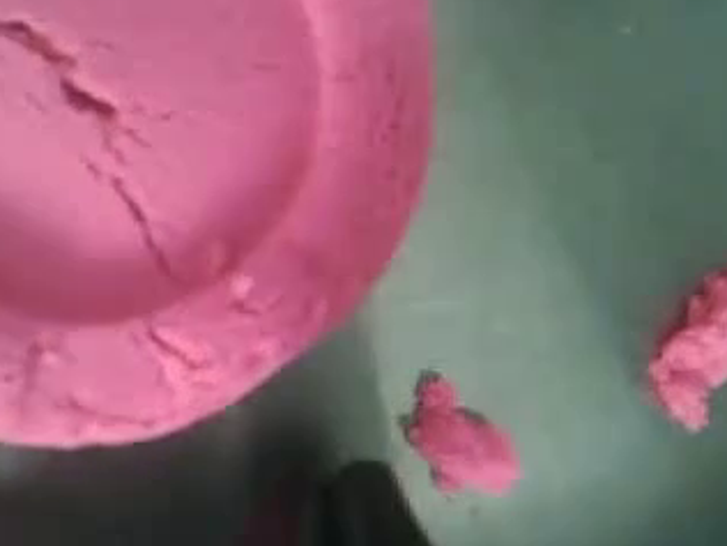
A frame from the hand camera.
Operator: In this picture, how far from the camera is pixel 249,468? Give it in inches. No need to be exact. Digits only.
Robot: 5
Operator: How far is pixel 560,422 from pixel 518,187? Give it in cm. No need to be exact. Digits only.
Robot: 3
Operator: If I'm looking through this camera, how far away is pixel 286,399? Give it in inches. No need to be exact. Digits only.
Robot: 5
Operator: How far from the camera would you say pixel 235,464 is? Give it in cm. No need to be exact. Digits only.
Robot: 12
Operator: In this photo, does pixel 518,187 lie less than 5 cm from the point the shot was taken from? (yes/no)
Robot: no
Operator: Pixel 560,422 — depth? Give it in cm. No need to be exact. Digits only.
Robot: 13
